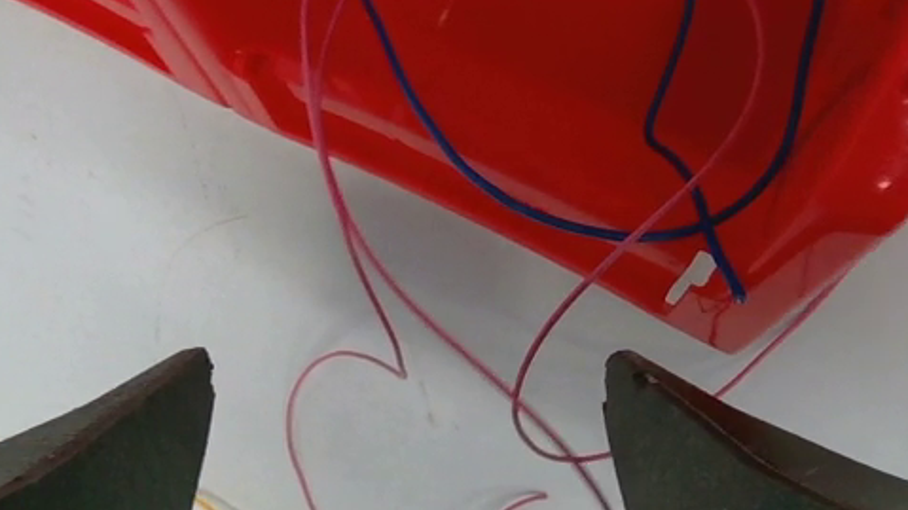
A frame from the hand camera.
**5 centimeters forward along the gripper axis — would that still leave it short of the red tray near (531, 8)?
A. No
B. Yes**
B.

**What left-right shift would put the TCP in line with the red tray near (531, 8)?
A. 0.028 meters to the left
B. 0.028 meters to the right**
B.

